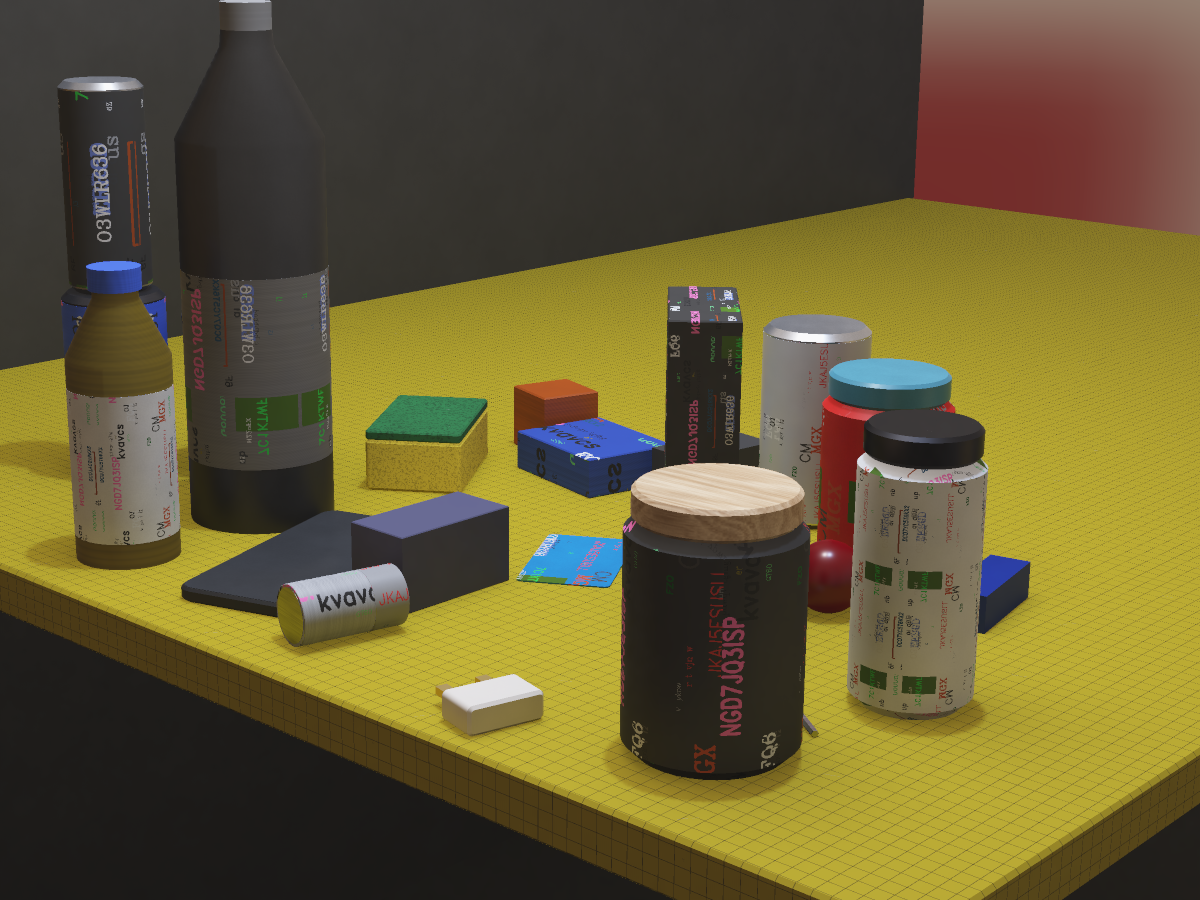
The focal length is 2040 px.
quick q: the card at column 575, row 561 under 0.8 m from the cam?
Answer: no
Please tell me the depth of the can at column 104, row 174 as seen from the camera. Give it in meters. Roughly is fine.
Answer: 1.28 m from the camera.
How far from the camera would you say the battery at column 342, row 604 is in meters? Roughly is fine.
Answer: 1.05 m or so.
